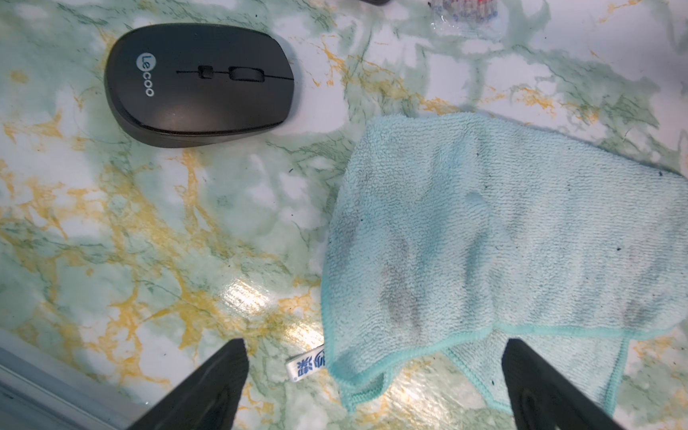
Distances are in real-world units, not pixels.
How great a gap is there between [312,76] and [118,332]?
0.187 metres

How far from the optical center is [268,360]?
17.7 centimetres

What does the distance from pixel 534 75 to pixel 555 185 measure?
0.074m

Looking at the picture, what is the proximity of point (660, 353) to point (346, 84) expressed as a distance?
0.965 ft

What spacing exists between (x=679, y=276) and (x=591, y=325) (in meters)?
0.072

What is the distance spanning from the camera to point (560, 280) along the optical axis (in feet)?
0.559

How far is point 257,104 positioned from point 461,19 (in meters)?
0.145

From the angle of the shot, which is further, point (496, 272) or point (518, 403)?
point (496, 272)

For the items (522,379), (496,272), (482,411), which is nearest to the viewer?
(522,379)

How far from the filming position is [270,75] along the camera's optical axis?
156 mm

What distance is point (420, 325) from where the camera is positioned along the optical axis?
159mm

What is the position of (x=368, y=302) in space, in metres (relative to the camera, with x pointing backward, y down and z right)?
(-0.157, 0.047, 0.016)

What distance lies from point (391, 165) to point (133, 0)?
7.28 inches

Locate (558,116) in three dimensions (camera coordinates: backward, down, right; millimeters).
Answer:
(-173, -65, 153)

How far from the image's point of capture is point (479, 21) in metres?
0.171

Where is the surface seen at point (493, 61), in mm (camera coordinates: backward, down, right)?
(-172, -100, 104)

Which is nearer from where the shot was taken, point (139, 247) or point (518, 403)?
point (518, 403)

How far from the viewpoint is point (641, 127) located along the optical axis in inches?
6.82

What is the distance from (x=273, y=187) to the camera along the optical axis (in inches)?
6.88

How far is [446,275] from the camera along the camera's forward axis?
158 mm

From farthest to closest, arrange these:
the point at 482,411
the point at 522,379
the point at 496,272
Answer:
1. the point at 482,411
2. the point at 496,272
3. the point at 522,379

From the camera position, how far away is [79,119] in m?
0.174
